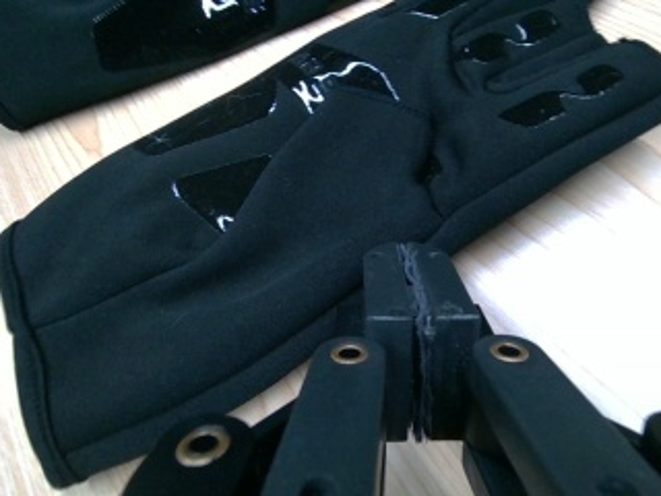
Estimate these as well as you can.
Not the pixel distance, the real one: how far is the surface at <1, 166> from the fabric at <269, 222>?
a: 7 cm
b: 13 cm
b
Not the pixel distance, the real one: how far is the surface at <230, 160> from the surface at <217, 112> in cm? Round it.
2 cm
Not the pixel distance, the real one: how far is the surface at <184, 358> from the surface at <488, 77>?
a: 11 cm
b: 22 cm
a
